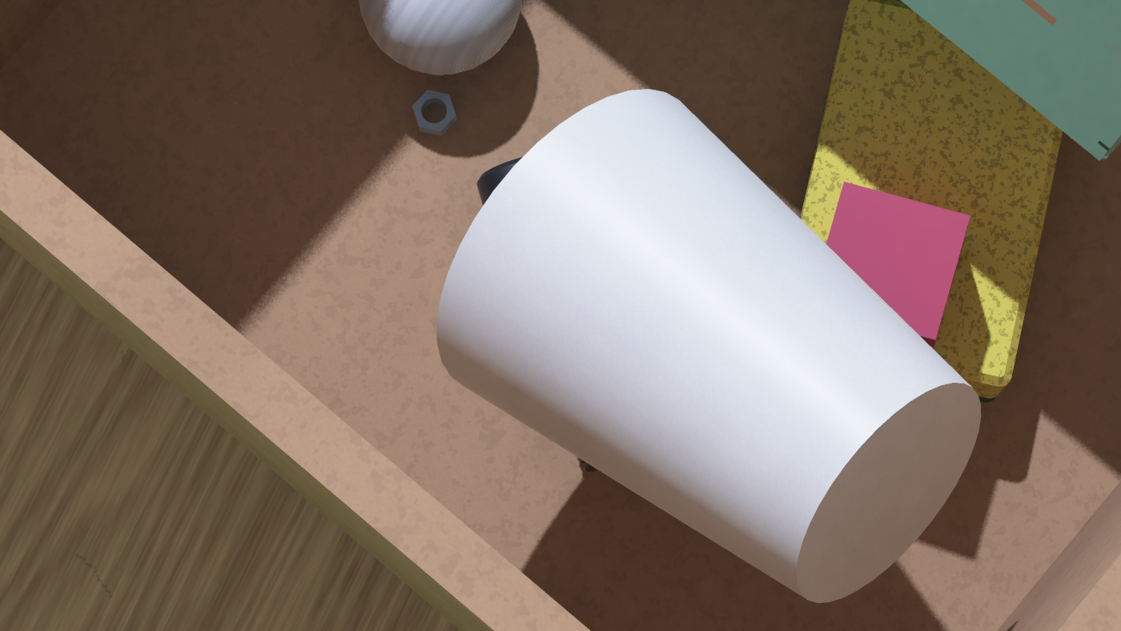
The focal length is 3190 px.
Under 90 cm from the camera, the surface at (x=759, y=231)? yes
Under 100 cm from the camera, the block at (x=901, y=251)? yes
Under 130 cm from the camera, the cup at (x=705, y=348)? yes
